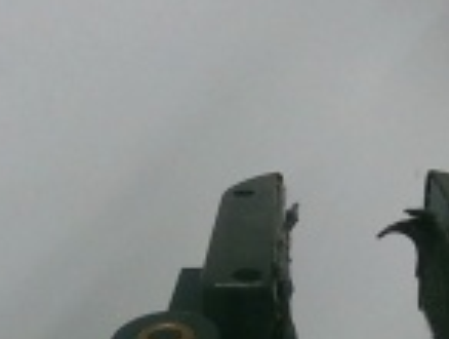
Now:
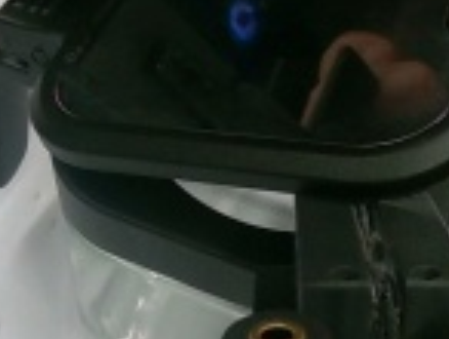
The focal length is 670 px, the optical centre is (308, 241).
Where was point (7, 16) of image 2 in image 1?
out of view
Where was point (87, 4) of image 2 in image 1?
out of view
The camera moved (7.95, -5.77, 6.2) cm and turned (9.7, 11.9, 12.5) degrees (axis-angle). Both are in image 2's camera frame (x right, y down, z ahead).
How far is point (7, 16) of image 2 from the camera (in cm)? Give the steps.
Same point in image 1: out of view, so can't triangulate
Depth ≈ 13.7 cm
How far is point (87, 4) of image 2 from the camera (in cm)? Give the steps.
Same point in image 1: out of view, so can't triangulate
Depth ≈ 12.4 cm
